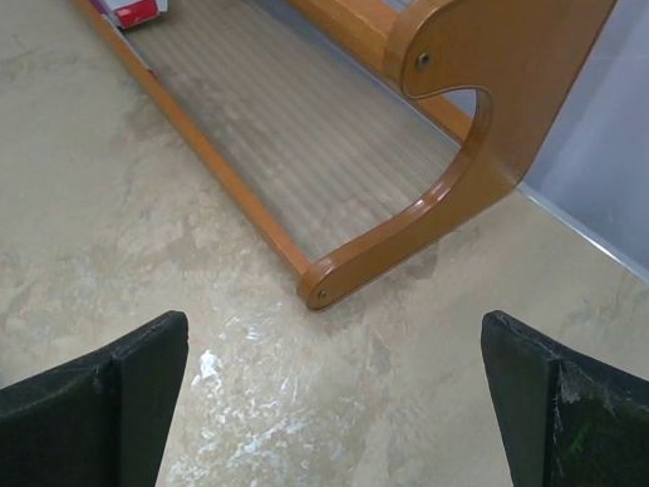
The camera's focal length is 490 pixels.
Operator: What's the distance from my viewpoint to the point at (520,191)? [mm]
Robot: It's about 366 mm away.
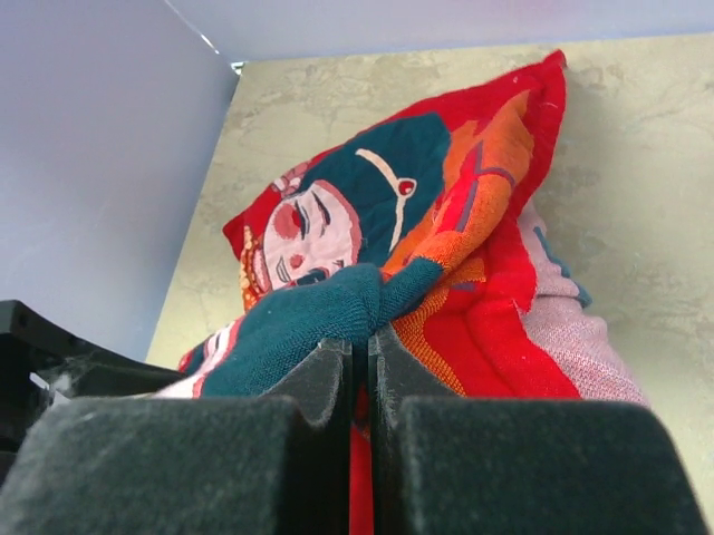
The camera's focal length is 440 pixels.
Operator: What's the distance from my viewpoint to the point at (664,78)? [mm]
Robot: It's about 497 mm away.
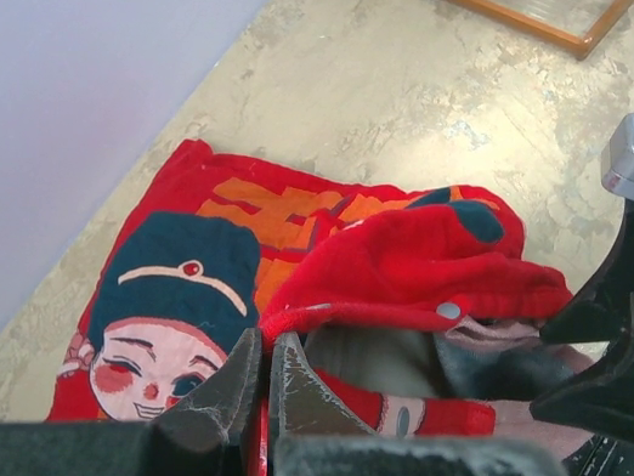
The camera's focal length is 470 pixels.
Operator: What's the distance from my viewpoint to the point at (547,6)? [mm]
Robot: It's about 708 mm away.
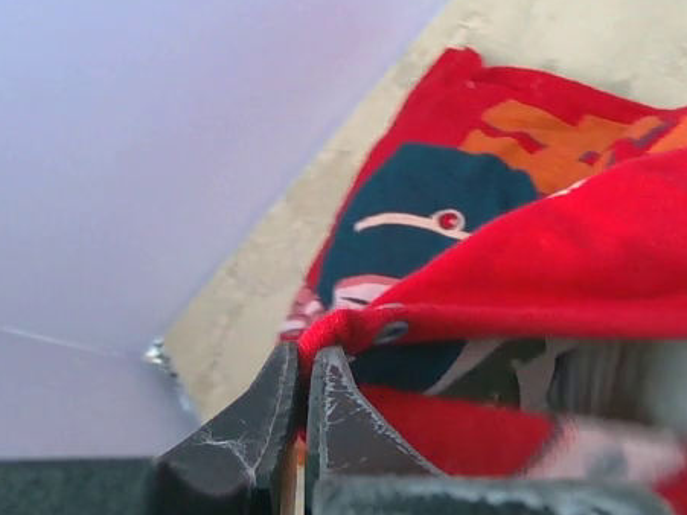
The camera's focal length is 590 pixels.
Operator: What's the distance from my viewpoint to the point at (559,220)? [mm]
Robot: It's about 202 mm away.
